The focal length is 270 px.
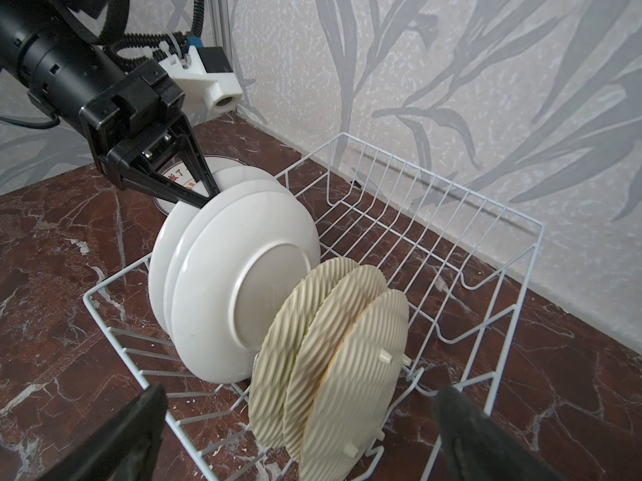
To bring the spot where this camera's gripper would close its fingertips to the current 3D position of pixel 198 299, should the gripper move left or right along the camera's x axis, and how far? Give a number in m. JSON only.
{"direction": "left", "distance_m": 0.099}

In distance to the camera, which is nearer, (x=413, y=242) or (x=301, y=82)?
(x=413, y=242)

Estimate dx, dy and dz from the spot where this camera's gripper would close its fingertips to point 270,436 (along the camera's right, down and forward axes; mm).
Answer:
(-35, 103, 129)

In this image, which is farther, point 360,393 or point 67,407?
point 67,407

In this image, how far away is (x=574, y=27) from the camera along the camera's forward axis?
34.8 centimetres

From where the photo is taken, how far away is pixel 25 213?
432mm

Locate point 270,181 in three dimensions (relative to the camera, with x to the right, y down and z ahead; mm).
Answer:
(-55, -59, 288)

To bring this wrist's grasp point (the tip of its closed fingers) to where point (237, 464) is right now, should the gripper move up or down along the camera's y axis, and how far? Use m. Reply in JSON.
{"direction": "down", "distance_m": 0.162}

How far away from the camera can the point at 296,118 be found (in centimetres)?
67.5

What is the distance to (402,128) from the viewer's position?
1.732 feet

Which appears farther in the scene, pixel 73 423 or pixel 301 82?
pixel 301 82

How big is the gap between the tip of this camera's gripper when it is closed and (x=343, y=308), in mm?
127

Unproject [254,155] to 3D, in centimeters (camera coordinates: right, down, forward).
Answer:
(-16.1, -18.7, 63.2)

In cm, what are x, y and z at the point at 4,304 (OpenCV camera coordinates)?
(-43.2, 8.1, 33.0)

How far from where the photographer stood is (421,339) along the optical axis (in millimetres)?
389

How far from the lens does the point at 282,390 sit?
209 mm

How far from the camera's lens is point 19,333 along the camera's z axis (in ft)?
1.020

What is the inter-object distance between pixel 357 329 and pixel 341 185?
0.430 m

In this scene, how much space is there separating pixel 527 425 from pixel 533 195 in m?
0.306

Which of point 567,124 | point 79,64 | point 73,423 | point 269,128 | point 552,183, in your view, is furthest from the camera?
point 269,128

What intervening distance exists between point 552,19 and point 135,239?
2.113ft

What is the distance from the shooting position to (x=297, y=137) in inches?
27.73

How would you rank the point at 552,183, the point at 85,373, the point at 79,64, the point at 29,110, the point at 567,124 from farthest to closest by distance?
the point at 29,110 > the point at 552,183 > the point at 567,124 > the point at 85,373 > the point at 79,64

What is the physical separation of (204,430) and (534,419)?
1.268 ft

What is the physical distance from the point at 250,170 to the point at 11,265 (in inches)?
16.20

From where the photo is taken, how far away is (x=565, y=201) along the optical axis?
0.433 meters

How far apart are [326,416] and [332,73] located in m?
0.570
